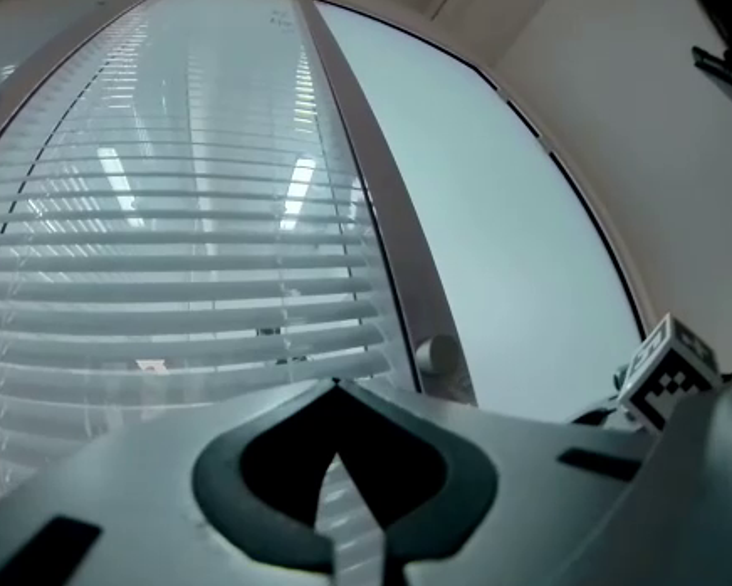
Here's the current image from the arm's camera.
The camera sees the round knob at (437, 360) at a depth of 17.1 centimetres.
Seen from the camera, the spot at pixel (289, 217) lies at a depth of 19.6 centimetres.
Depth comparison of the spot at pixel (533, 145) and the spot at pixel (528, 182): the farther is the spot at pixel (533, 145).
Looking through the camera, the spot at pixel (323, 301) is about 18.6 centimetres away.
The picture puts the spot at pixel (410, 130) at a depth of 39.4 centimetres.
